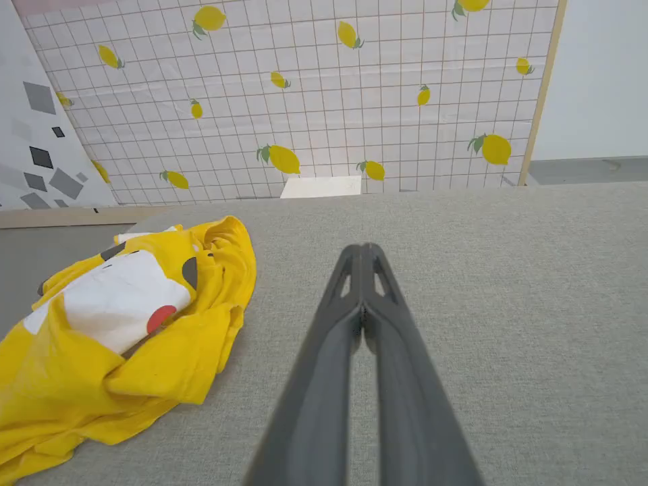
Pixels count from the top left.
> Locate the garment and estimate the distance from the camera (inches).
(100, 337), 8.4 in
